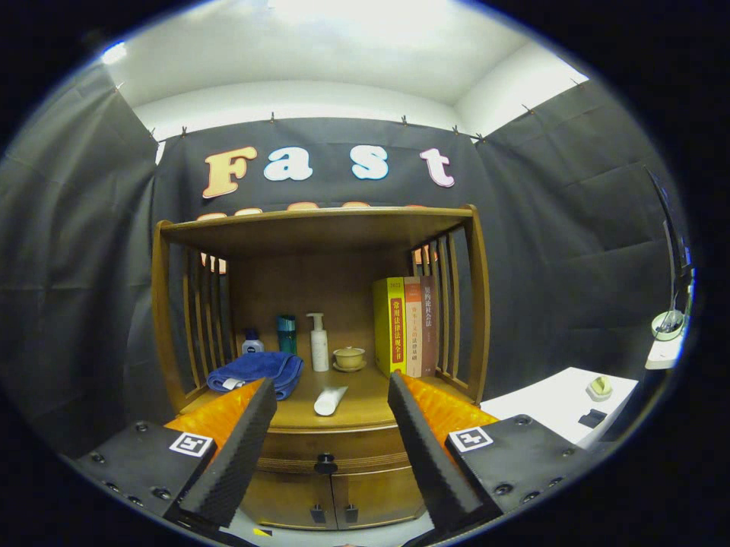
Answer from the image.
Distance from the folded blue towel at (255, 371) to the wooden countertop at (363, 406) (inches)? No need to be exact.
About 9 inches.

Using depth, how far is the white pump bottle at (318, 343) from the small lidded ceramic cup at (348, 358) (inches)? No need to be exact.
That's roughly 4 inches.

ok so the wooden countertop at (363, 406) and the small lidded ceramic cup at (348, 358), which one is further away from the camera in this shot
The more distant is the small lidded ceramic cup.

Please report the distance between the lens and the folded blue towel at (255, 371). Give it in inches. No need to be exact.
I'd estimate 17 inches.

From where this photo was taken, how far away is the white pump bottle at (318, 343) (inches)? No need to be exact.
The depth is 26 inches.

How far into the scene is the smooth white tube at (330, 399), counting from the camera (inches)? No need to be exact.
I'd estimate 16 inches.

